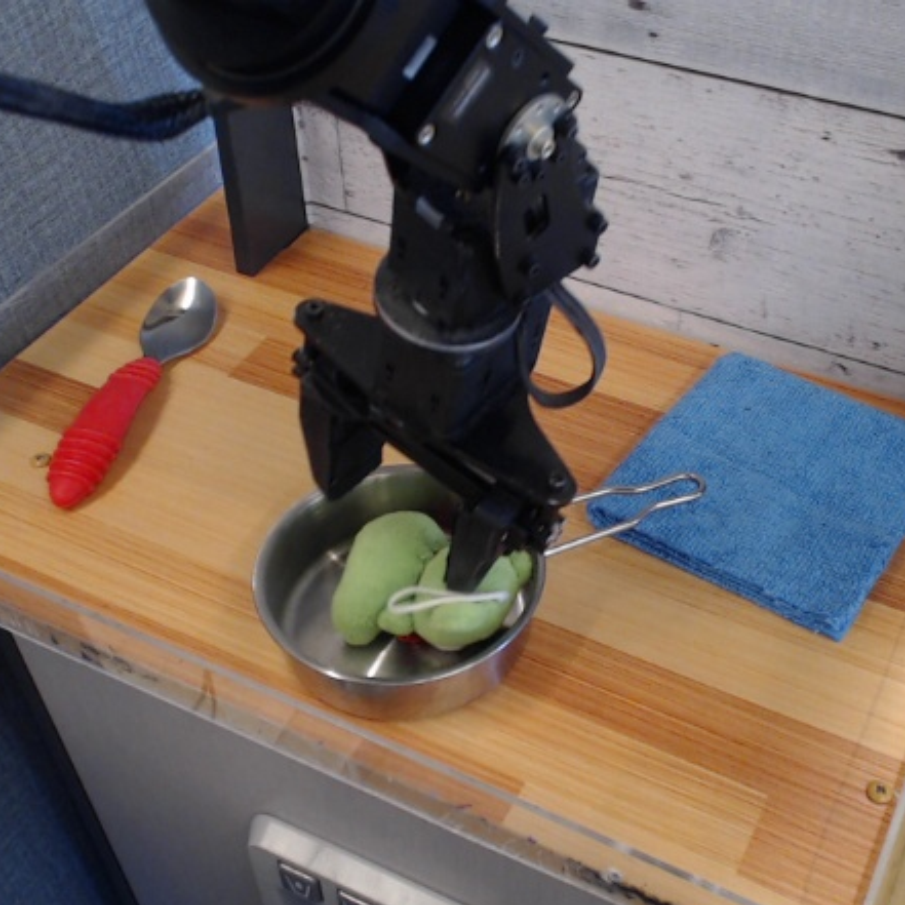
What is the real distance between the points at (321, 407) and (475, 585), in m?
0.074
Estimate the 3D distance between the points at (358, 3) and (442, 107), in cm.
4.6
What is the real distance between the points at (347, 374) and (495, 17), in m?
0.160
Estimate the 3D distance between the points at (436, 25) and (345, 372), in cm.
15.7
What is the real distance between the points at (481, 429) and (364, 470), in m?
0.077
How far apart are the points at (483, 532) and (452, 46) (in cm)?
15.8
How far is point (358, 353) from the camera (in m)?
0.372
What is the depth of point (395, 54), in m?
0.236
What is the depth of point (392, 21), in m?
0.230
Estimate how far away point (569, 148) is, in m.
0.283
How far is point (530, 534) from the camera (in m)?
0.370
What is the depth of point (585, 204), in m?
0.320
